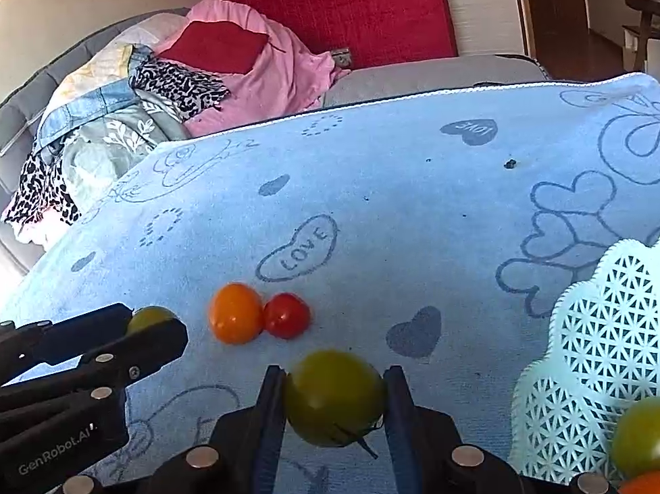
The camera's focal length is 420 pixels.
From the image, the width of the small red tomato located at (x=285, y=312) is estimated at 0.027m.
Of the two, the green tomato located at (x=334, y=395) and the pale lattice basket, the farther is the pale lattice basket.
